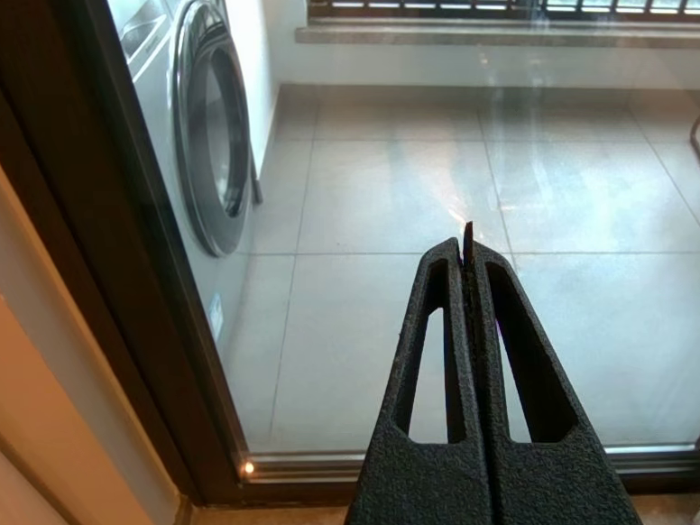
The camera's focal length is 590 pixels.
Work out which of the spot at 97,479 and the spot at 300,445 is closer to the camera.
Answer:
The spot at 97,479
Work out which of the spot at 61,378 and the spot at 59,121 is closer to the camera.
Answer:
The spot at 59,121
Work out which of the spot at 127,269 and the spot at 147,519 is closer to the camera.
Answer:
The spot at 127,269
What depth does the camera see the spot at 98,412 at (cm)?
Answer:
Approximately 76.8 cm
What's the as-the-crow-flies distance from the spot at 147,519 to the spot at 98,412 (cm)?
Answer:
Approximately 24.0 cm
